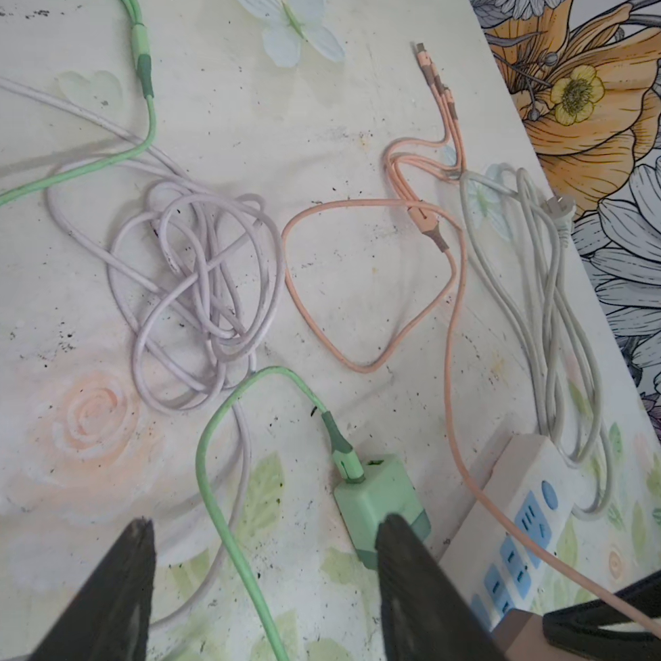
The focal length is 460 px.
[request] Would you need to add to the white power strip's x-coordinate to reach the centre's x?
[reply] no
[request] If the white power strip slid sideways at a constant speed, which way, right or left, would get it out of the photo sooner?
[reply] right
[request] In the camera's view, would moving the gripper a little to the left bring it sideways nearer to the teal plug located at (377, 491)?
[reply] no
